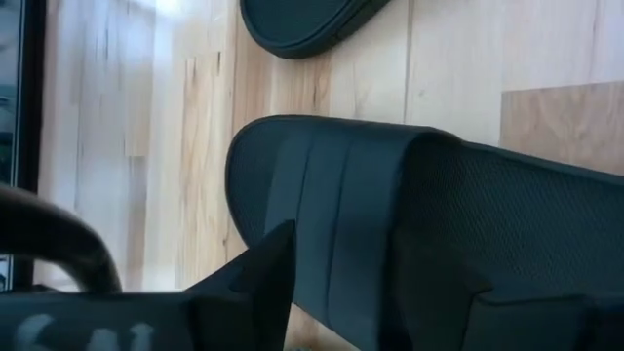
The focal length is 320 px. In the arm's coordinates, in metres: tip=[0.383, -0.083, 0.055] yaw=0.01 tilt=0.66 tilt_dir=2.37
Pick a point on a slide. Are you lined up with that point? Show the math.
Slide: at (340, 185)
Where the gripper would land if lowered vertically: (348, 233)
Offset right in the image ≈ -0.004 m
Offset up in the image ≈ 0.017 m
Image right, in the arm's axes = (cos(yaw), sin(yaw)) = (cos(0.01), sin(0.01)) = (1.000, 0.010)
Image up, in the arm's axes = (-sin(yaw), cos(yaw)) = (-0.010, 1.000)
Move = offset right * image right + offset up * image up = -0.004 * (1.000, 0.010) + 0.017 * (-0.010, 1.000) = (-0.004, 0.017) m
Target = tip + move = (0.383, -0.083) + (-0.004, 0.017) = (0.379, -0.066) m
Length of the move = sqrt((-0.004)^2 + 0.017^2) = 0.017 m
Lined up (within 0.02 m)? 0.017 < 0.02, so yes
